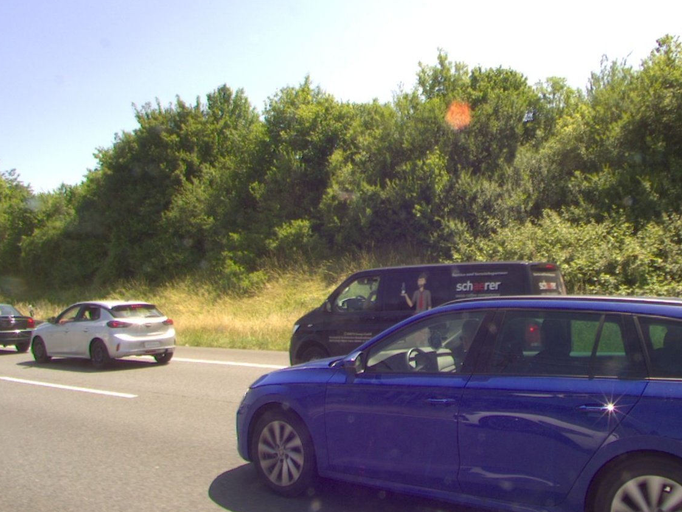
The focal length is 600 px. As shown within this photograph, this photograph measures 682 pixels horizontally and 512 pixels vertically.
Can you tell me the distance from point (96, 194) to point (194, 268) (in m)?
11.5

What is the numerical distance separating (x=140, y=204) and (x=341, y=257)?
548 inches

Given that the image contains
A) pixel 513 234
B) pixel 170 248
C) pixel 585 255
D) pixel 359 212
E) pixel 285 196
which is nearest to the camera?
pixel 585 255

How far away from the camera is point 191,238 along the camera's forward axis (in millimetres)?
33341

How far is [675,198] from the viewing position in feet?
60.0

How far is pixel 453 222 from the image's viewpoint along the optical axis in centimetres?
2228

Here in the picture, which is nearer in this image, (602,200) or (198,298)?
(602,200)

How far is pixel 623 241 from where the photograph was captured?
1800 centimetres

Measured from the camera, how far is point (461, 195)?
23.4m

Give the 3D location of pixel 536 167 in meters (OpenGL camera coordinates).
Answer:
(7.86, 3.44, -23.48)

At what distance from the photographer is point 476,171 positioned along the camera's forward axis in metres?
25.2

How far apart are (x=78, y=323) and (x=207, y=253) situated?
63.4 feet

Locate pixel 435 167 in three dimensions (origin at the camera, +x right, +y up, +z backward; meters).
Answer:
(3.75, 3.33, -23.53)

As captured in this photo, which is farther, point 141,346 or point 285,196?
point 285,196

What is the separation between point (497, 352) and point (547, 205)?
20.8 m

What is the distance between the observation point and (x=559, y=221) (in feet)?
67.1

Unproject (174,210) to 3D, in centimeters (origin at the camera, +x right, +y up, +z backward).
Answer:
(-880, 231, -3325)

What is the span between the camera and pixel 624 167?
70.7ft

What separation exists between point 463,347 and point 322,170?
26115 millimetres

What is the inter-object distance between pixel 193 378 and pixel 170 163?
25.3 m

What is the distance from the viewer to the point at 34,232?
148 ft

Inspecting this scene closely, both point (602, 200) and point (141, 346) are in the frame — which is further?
point (602, 200)

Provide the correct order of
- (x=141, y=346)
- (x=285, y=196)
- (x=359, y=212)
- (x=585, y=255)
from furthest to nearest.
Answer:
(x=285, y=196) > (x=359, y=212) > (x=585, y=255) > (x=141, y=346)
